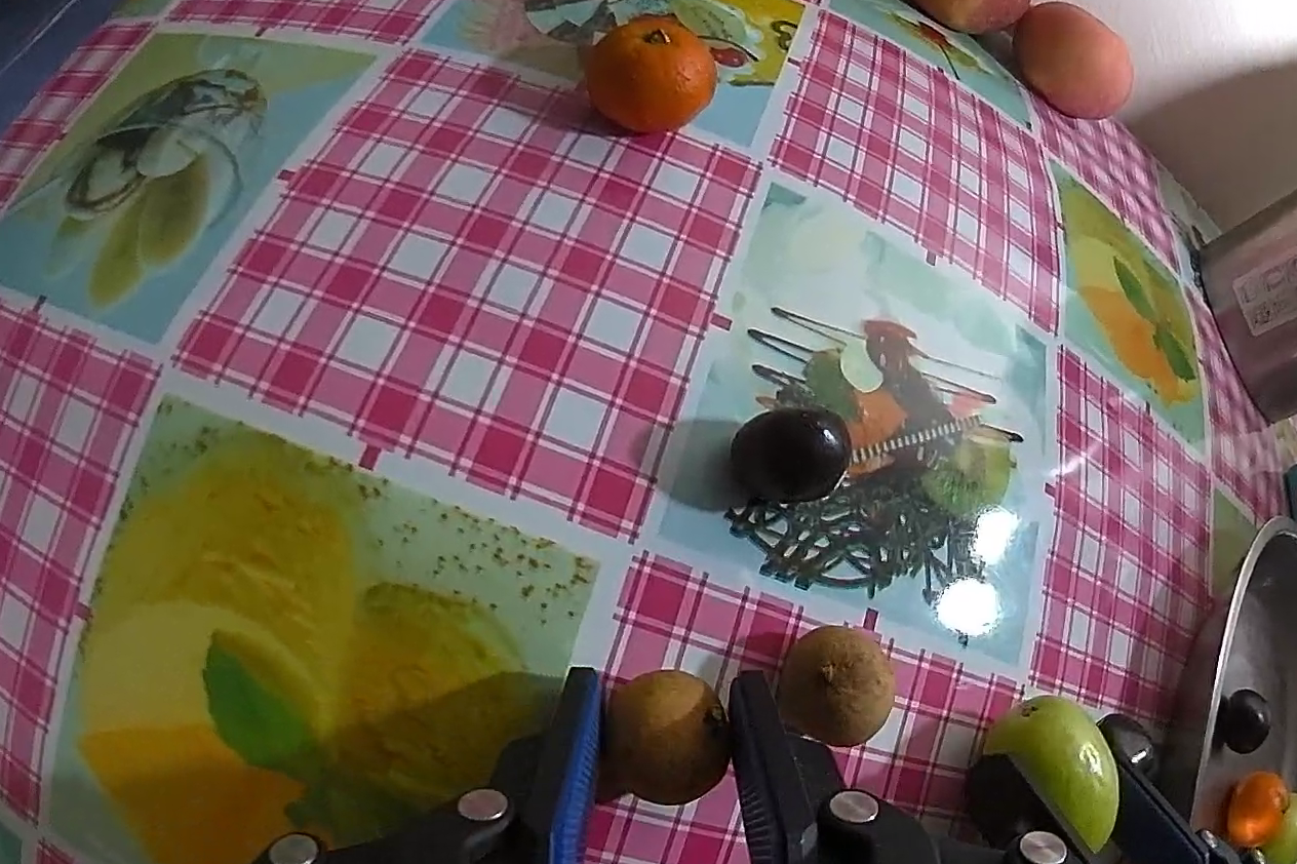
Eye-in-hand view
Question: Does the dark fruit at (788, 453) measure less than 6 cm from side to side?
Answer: Yes.

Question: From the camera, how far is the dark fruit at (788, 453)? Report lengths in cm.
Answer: 13.1 cm.

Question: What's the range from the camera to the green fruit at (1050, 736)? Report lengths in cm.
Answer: 12.4 cm.

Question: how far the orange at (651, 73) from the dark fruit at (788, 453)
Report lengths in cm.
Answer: 10.8 cm.

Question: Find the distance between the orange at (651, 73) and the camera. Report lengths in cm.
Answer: 13.6 cm.

